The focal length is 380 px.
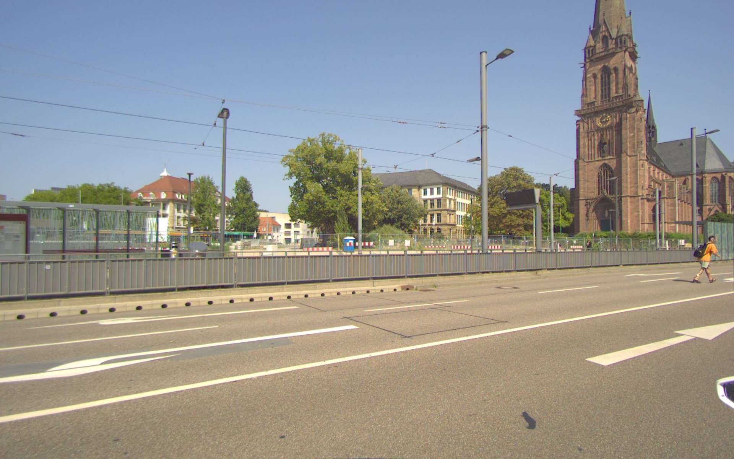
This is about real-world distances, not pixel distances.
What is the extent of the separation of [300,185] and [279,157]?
6488 mm

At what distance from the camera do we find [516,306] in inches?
315

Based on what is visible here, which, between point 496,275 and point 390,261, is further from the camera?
point 496,275

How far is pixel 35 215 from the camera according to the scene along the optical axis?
1640 centimetres

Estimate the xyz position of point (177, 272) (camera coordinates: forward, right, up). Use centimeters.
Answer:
(950, -487, -97)

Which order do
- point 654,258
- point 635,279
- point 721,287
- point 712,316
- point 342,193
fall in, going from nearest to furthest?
point 712,316, point 721,287, point 635,279, point 654,258, point 342,193

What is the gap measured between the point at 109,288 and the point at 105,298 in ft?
0.90

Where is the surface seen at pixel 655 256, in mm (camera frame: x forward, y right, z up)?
(22650, 17207, -1386)

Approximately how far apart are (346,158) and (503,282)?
58.3 m

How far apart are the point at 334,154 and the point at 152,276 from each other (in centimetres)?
6297

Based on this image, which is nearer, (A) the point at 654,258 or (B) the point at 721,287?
(B) the point at 721,287

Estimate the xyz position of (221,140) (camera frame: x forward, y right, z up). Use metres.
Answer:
(10.24, -4.05, 2.41)

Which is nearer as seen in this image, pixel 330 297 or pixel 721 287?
pixel 330 297

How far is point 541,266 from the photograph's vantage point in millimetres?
17096

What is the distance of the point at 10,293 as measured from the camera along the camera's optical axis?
7.89 m

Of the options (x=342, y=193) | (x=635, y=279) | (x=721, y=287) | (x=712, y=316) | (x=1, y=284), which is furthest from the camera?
(x=342, y=193)

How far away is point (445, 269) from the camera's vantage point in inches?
551

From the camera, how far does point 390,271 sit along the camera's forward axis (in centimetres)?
1281

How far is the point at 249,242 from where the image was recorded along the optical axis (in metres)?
76.3

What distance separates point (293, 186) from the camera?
227 feet

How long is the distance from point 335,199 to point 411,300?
195 feet

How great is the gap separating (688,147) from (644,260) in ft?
32.3

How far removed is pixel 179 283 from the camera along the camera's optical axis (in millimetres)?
9508
